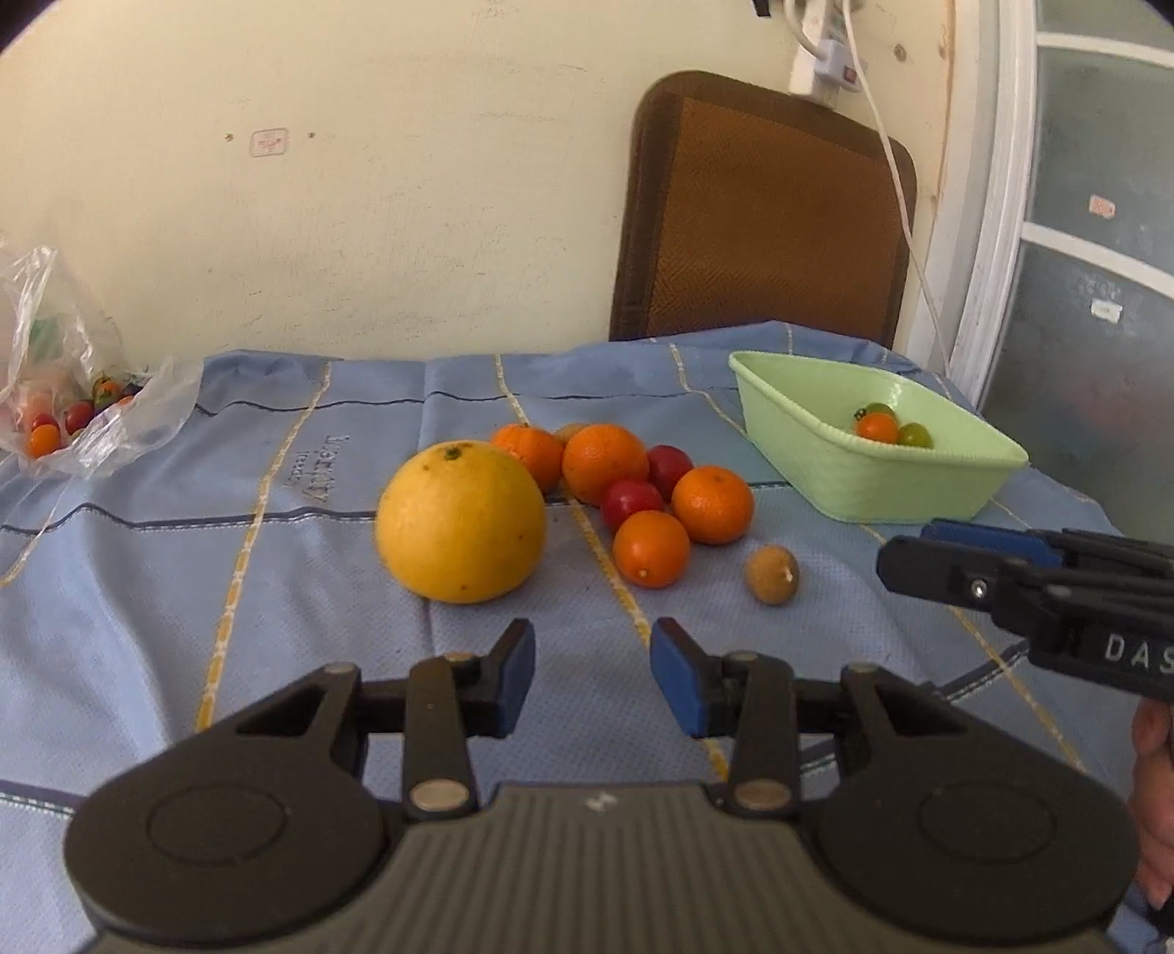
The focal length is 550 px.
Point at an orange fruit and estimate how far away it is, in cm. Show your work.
Pixel: (711, 498)
Endpoints: (691, 470), (737, 538)
Span in the image = √((737 - 691)² + (538 - 470)²) = 82 px
Physical span ≈ 3.7 cm
Depth = focal length × physical span / span in the image = 550 × 3.7 / 82 = 24.8 cm
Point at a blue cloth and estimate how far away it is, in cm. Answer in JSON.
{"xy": [197, 577], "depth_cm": 18.3}
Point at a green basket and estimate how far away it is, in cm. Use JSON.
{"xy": [780, 402], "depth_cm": 28.1}
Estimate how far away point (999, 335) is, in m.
0.514
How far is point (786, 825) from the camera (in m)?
0.054
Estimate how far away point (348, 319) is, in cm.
42.9
